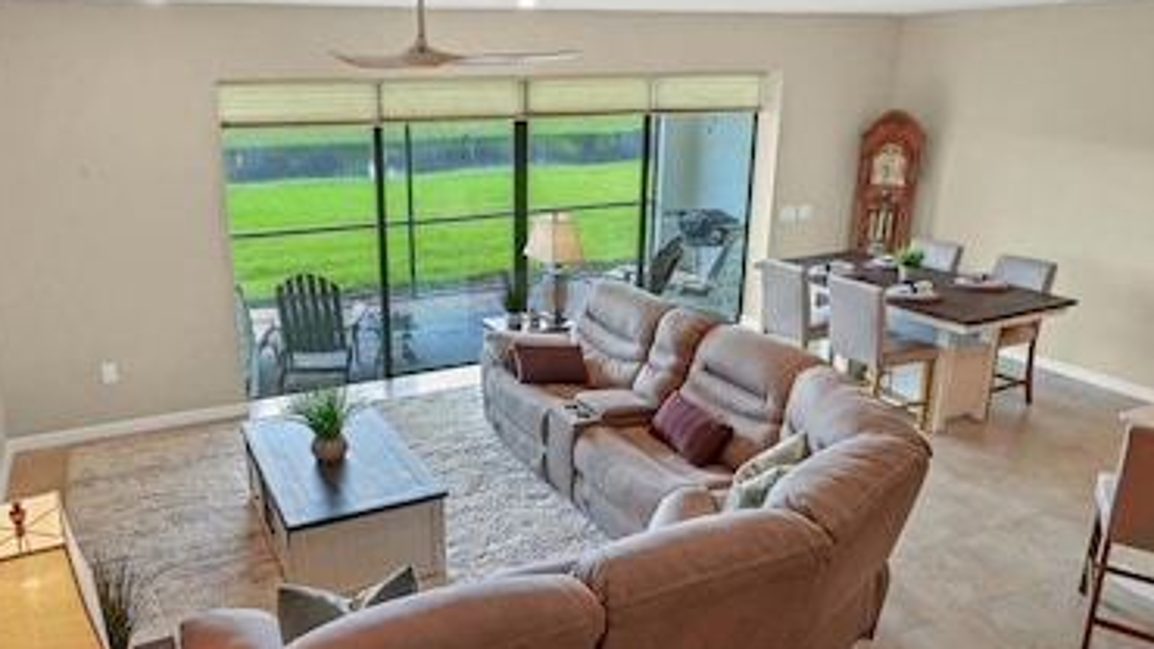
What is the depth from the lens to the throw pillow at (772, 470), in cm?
320.4
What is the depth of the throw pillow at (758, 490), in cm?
299.9
